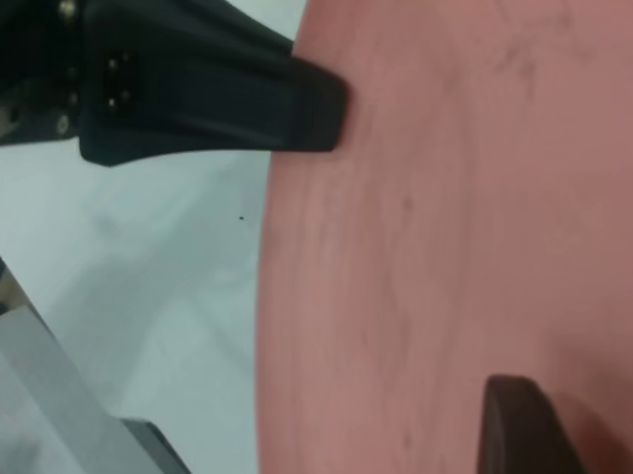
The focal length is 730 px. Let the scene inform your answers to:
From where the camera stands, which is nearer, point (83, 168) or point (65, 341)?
point (65, 341)

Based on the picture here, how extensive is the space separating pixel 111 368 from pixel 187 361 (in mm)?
80

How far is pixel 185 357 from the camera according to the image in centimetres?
46.6

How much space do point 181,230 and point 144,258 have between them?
1.58 inches

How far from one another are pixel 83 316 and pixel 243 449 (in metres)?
0.212

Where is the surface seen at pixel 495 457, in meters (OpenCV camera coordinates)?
(0.027, 0.033, 0.111)

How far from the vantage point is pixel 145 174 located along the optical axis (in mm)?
570

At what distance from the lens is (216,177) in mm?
509

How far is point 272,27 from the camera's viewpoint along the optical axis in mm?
516

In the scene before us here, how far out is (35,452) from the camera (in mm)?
1237

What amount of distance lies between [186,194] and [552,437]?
0.446 meters

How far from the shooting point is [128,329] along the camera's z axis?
0.515 metres

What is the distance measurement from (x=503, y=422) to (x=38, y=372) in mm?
1392

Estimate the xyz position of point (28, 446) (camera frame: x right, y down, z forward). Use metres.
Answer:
(-0.494, 0.361, 1.258)

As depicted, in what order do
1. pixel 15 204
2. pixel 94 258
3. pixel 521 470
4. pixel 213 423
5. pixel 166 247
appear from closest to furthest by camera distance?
pixel 521 470, pixel 213 423, pixel 166 247, pixel 94 258, pixel 15 204

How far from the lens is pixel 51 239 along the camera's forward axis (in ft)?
2.076

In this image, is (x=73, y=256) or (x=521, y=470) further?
(x=73, y=256)

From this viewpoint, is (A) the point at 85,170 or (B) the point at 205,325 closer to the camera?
(B) the point at 205,325

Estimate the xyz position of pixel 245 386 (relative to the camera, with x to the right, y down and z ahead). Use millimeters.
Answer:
(-41, 87, 422)

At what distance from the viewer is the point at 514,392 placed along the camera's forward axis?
0.116 m

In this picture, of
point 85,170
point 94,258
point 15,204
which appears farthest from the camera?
point 15,204

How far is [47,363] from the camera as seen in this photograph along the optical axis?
139.0 cm

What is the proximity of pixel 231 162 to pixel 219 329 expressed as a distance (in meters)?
0.121
